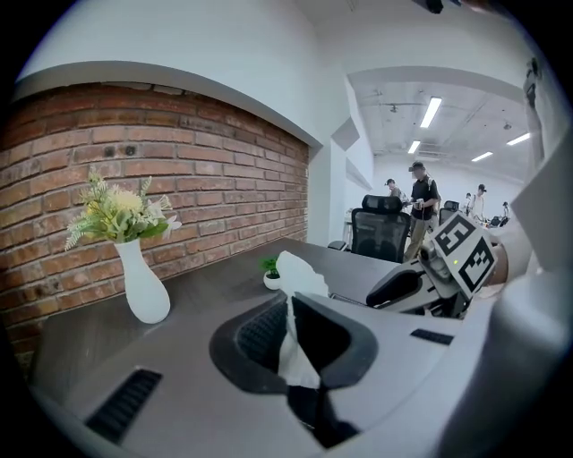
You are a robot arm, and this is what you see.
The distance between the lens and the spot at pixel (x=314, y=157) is 98 centimeters.
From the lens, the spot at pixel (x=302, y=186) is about 99 centimeters away.
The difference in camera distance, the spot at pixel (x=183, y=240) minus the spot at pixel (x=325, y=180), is -55 centimeters.
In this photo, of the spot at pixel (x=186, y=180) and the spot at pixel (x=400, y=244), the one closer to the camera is the spot at pixel (x=186, y=180).
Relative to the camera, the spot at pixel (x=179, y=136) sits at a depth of 34 centimeters.
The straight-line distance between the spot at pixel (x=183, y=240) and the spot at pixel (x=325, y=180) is 96 centimeters.
